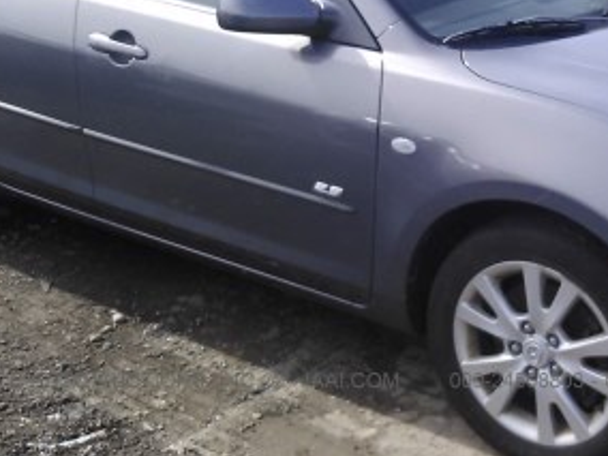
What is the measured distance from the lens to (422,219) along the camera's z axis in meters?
3.12

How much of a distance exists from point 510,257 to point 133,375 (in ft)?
4.45

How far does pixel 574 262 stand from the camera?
9.32 ft

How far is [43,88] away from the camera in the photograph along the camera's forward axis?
13.5 feet

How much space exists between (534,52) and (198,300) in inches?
65.0

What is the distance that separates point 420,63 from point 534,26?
0.39 metres

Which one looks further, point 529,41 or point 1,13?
point 1,13

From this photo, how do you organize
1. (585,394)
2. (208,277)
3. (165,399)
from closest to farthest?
1. (585,394)
2. (165,399)
3. (208,277)

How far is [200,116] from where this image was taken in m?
3.61

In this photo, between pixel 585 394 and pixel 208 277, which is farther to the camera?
pixel 208 277

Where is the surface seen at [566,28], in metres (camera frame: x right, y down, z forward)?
(0.75, -0.57, 3.31)

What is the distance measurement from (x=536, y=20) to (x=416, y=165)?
61cm

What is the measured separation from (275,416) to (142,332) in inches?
29.0

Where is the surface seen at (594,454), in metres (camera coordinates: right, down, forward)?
(0.73, 0.57, 2.97)

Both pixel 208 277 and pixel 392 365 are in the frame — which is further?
pixel 208 277

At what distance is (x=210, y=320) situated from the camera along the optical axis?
162 inches

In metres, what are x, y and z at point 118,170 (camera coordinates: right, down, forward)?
(-0.60, -0.19, 3.96)

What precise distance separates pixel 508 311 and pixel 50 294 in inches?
76.7

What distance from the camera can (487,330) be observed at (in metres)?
3.10

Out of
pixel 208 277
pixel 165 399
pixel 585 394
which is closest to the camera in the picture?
pixel 585 394

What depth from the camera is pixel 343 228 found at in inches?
132

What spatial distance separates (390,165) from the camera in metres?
3.18

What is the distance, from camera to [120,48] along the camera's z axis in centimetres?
381
